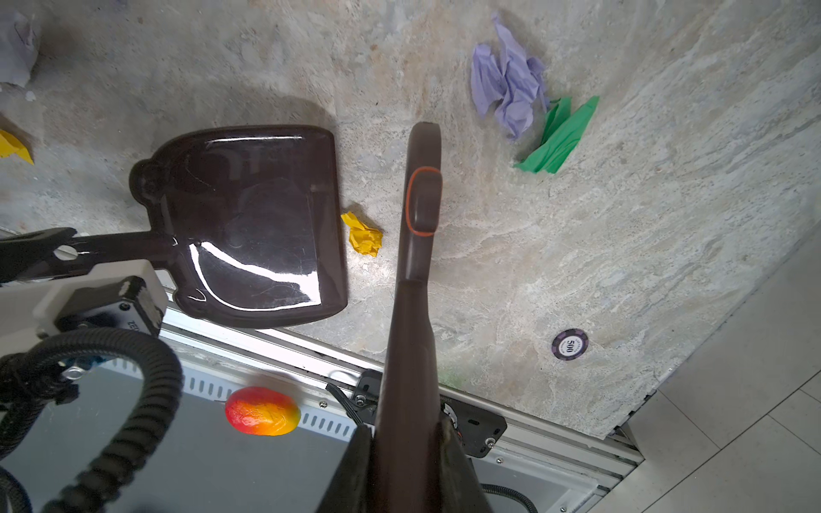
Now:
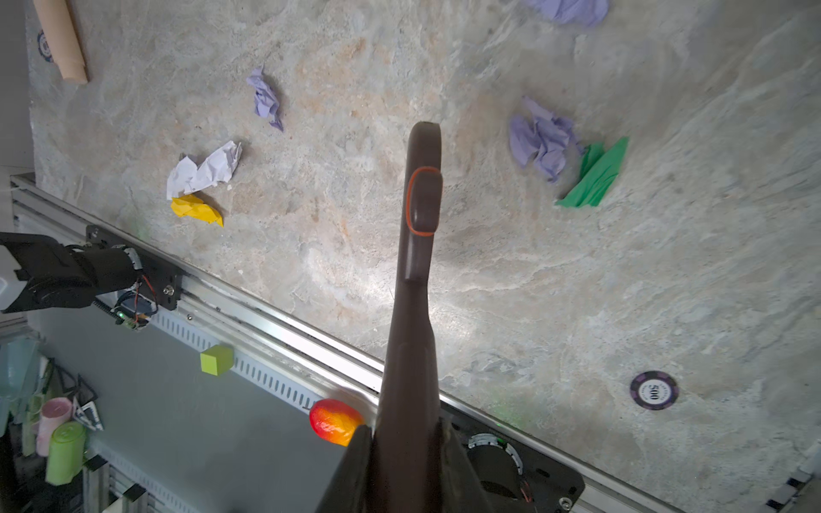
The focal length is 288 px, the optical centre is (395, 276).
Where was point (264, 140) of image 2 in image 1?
[86, 17]
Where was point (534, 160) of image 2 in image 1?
[496, 109]
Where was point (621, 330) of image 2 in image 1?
[552, 295]
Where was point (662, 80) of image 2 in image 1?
[634, 29]
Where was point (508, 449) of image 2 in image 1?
[446, 409]
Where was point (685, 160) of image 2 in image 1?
[635, 129]
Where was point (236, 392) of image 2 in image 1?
[113, 389]
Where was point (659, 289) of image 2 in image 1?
[589, 257]
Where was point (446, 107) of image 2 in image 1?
[393, 16]
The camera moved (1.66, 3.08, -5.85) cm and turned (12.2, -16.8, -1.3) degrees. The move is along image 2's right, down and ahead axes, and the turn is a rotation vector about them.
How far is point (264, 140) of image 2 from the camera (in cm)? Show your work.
Same point in image 1: (86, 17)
Lens distortion: small, but non-square pixels can throw off triangulation
Depth ≈ 36.7 cm
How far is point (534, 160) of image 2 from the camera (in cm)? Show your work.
Same point in image 1: (496, 109)
Lens distortion: small, but non-square pixels can throw off triangulation
Depth ≈ 27.7 cm
